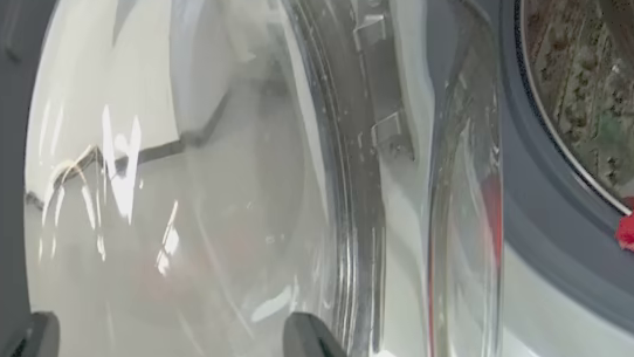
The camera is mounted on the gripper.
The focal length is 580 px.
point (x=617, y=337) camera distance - 421 mm
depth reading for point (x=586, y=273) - 420 mm
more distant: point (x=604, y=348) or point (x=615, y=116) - Point (x=615, y=116)
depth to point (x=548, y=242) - 430 mm
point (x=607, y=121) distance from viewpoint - 627 mm
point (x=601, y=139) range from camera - 616 mm
